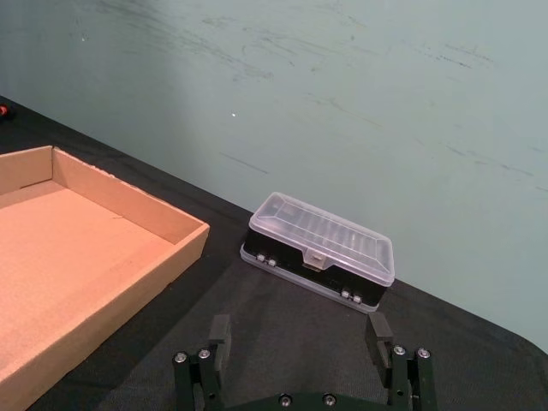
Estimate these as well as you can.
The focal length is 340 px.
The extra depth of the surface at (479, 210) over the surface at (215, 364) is 455 mm.
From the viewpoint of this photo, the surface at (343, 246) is 354 mm away.
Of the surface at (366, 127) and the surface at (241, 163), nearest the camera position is the surface at (366, 127).
